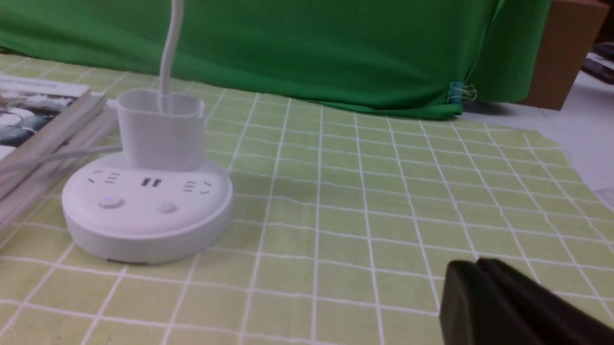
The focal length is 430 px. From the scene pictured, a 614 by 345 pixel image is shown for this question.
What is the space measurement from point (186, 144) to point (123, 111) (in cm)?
5.5

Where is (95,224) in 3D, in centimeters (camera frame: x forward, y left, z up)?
(32.2, 16.2, -3.3)

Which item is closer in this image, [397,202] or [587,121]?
[397,202]

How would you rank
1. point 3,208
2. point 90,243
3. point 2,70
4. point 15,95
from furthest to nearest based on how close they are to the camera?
point 2,70, point 15,95, point 3,208, point 90,243

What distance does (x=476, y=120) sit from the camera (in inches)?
27.10

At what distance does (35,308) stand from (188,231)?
109 mm

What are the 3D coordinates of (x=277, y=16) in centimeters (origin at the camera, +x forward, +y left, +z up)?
(60.8, 5.3, 22.9)

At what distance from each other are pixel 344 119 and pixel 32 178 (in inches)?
15.15

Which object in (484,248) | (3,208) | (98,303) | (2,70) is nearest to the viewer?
(98,303)

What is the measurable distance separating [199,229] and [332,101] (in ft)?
1.24

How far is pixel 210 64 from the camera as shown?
64.5 centimetres

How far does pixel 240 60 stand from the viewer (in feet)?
2.11

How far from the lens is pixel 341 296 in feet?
1.10

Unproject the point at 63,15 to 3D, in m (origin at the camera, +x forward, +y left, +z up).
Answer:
(0.622, 0.360, 0.235)

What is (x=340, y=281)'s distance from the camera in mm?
349

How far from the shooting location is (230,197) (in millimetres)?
379

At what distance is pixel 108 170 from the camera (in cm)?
37.4

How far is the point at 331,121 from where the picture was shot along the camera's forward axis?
0.61 meters

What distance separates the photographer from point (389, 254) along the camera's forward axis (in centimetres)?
38.6

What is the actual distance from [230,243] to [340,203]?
0.13 metres

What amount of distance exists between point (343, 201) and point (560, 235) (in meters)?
0.22

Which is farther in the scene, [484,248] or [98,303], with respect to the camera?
[484,248]

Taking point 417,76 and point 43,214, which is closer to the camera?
point 43,214
